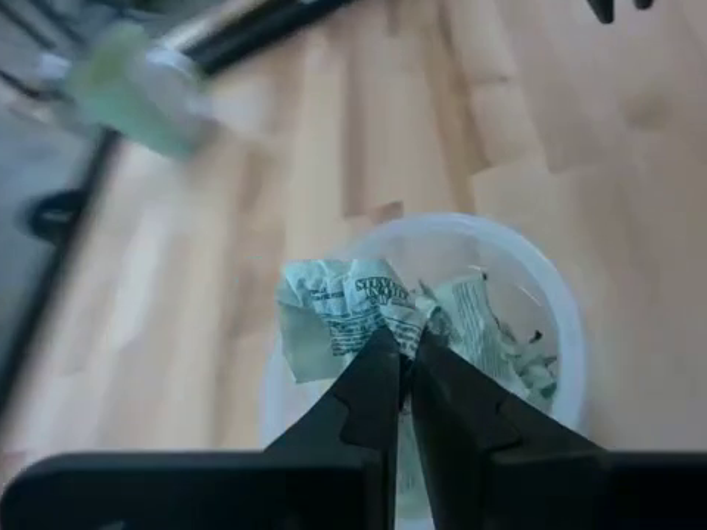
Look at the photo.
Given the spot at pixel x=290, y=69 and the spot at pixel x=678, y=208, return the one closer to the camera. the spot at pixel x=678, y=208
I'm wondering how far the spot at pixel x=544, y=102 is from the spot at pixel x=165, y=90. 31.8 centimetres
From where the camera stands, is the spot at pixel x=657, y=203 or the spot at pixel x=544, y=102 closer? the spot at pixel x=657, y=203
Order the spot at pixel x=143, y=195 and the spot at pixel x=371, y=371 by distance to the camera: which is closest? the spot at pixel x=371, y=371
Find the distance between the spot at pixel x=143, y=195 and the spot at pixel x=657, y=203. 44.5 centimetres
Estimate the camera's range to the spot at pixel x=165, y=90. 42.5 centimetres
